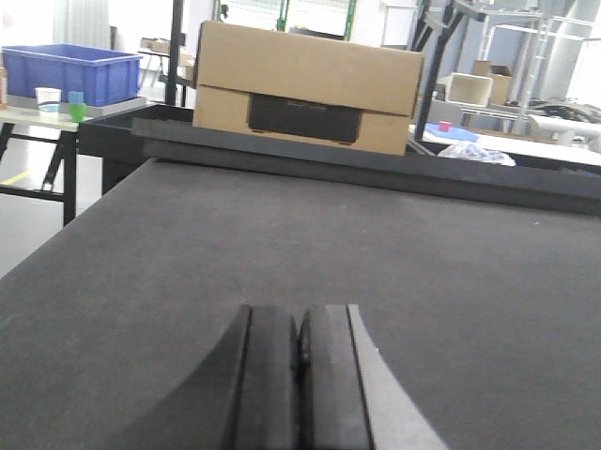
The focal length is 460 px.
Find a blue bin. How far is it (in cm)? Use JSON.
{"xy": [105, 74], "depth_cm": 154.6}
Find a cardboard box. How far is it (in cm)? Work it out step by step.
Pixel: (283, 84)
Opposite edges: (198, 72), (413, 106)
Apparent span = sqrt((413 - 198)^2 + (106 - 72)^2) = 218 px
Real span ≈ 45.3 cm
Depth = focal length * real span / apparent span = 460 * 45.3 / 218 = 95.6 cm
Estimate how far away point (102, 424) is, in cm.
31.8
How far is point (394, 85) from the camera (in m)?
0.97
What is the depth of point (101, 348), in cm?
39.0
